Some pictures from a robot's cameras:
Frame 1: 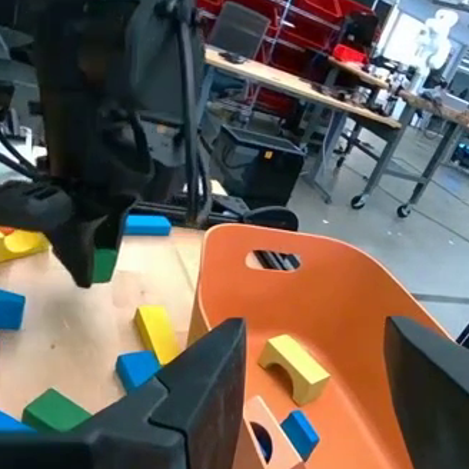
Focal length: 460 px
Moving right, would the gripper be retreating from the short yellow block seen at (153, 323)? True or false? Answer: True
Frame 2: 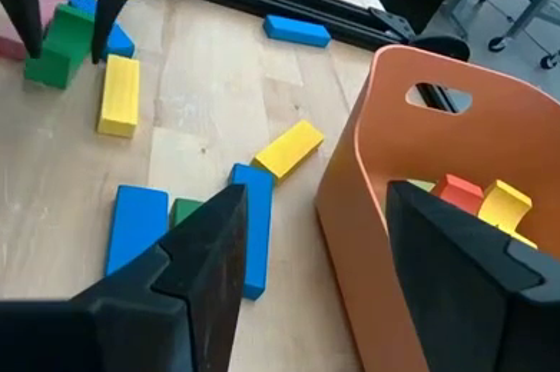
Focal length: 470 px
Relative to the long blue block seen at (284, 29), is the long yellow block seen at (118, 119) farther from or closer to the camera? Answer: Closer
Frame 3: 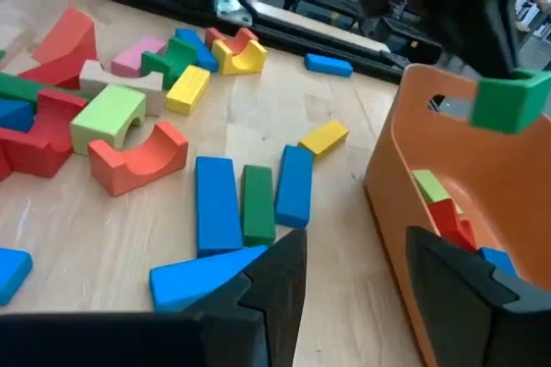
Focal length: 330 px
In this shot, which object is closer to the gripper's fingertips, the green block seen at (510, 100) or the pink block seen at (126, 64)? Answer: The green block
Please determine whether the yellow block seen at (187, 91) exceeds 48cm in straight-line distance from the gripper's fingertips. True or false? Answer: False
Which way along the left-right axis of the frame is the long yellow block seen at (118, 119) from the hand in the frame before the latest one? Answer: Left
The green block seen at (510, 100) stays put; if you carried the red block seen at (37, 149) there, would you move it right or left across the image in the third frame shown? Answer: Right
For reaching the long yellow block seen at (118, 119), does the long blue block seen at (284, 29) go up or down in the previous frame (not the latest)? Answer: Down
